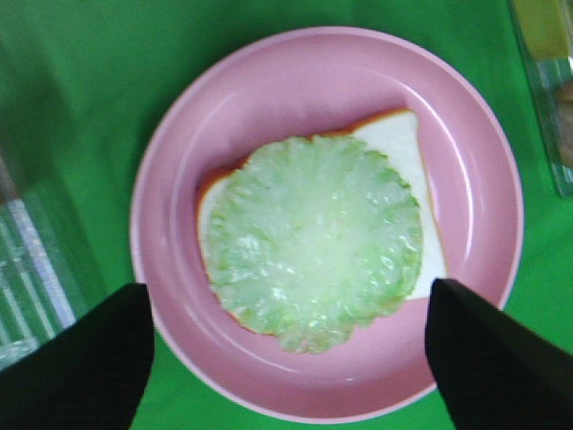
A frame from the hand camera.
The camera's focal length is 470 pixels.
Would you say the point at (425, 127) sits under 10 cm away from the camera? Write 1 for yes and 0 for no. 0
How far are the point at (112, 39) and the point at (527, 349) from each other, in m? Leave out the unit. 0.230
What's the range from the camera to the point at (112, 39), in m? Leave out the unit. 0.238
